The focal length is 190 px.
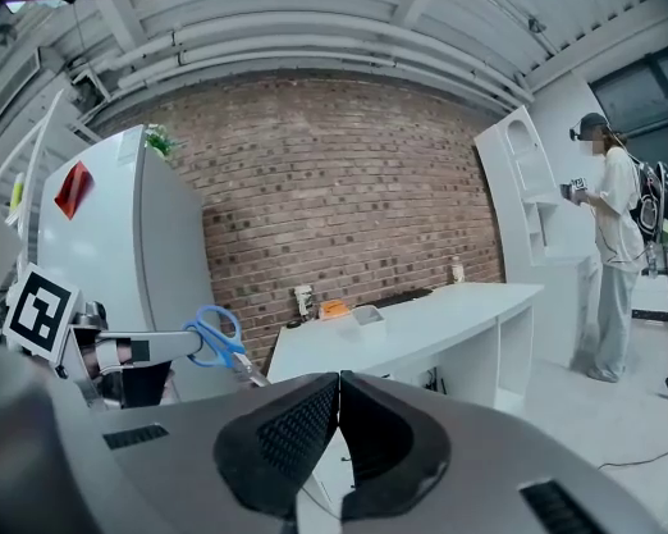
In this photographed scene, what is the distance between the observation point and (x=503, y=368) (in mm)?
838

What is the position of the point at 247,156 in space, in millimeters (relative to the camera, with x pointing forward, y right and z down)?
(997, -502, -642)

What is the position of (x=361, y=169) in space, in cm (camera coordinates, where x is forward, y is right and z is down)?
(112.8, 16.7, -60.6)

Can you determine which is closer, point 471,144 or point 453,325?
point 453,325

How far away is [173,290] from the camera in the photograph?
0.532 m

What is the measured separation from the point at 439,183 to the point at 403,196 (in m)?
0.354

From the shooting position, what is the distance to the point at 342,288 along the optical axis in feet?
3.522

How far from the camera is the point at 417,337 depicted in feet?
1.768

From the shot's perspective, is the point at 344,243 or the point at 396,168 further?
the point at 396,168

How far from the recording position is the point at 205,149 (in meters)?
0.946

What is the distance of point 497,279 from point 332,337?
1540 millimetres

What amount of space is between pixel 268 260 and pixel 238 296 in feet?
0.814

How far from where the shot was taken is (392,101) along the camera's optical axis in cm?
120.8

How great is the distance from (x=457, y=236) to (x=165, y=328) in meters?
1.656

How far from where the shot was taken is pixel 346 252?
3.565 feet

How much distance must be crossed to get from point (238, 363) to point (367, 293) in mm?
942

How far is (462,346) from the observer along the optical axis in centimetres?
81.2

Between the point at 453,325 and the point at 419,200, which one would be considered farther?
the point at 419,200

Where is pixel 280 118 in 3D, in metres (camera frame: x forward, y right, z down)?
(1.041, -0.338, -0.938)

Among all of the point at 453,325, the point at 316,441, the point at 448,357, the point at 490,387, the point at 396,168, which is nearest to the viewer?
the point at 316,441

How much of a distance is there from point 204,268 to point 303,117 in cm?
107.9

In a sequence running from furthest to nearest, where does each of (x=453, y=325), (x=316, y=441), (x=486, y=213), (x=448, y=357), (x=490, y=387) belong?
1. (x=486, y=213)
2. (x=448, y=357)
3. (x=490, y=387)
4. (x=453, y=325)
5. (x=316, y=441)

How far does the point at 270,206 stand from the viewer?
1015 mm
